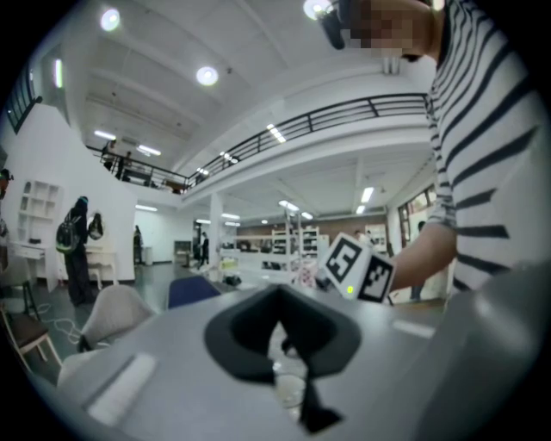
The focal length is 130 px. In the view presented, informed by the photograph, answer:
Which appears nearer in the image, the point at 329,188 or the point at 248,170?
the point at 248,170

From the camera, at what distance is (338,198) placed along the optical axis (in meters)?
4.448

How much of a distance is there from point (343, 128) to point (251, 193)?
3.127 metres

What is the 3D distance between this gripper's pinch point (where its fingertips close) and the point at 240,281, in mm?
3976

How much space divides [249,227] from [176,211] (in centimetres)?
370.9

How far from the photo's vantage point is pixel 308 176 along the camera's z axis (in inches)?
121.21

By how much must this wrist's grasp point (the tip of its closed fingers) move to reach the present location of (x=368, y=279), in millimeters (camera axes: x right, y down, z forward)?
(85, 7, -1)

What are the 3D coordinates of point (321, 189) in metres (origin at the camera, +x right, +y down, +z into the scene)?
(1.375, -0.948, 3.782)

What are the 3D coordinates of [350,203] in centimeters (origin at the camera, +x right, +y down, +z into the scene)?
(306.2, -67.6, 490.4)

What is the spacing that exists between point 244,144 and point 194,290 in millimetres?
3578

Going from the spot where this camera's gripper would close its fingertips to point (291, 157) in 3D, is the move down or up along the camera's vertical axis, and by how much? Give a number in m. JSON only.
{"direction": "up", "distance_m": 1.239}

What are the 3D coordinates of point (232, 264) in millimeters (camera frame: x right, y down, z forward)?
(-1257, 1296, 3539)

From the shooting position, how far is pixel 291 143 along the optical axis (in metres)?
2.220

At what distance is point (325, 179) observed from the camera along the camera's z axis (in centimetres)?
320.2

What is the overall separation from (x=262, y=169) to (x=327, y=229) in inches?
195.51

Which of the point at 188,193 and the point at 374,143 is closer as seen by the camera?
the point at 374,143

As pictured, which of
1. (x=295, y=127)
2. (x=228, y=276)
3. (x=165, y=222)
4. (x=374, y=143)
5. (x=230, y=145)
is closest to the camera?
(x=374, y=143)

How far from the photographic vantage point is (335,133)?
71.05 inches

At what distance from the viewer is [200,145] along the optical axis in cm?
442.0

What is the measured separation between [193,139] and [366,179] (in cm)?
685.0

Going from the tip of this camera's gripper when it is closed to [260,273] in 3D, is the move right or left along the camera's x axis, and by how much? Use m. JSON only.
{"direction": "left", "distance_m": 0.374}

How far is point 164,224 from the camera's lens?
4.537 meters

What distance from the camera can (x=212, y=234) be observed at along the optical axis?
3147 millimetres

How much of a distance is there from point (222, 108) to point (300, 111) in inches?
128.35

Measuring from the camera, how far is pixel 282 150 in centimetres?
229.2

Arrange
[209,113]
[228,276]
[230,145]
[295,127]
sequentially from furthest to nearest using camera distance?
[230,145] → [209,113] → [228,276] → [295,127]
